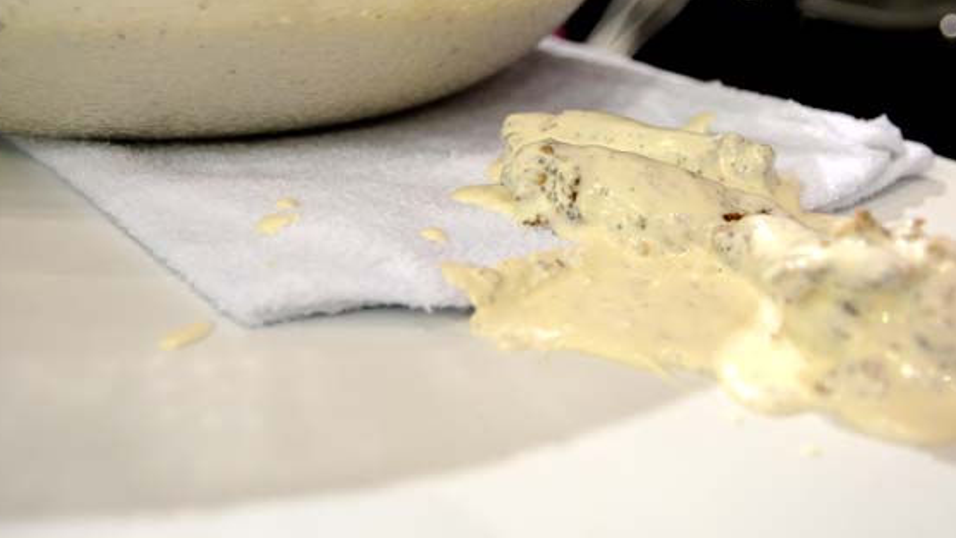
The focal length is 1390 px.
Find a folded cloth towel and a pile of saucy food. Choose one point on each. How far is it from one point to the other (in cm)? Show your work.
Folded cloth towel: at (413, 184), depth ≈ 53.5 cm
Pile of saucy food: at (738, 282), depth ≈ 46.4 cm
Offset across the image ≈ 11.9 cm
Depth offset = 53.5 - 46.4 = 7.1 cm
Distance = sqrt(offset across the image^2 + depth offset^2) = sqrt(11.9^2 + 7.1^2) = 13.9 cm
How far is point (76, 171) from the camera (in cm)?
53.4
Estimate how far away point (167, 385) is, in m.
0.41
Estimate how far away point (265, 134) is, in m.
0.58
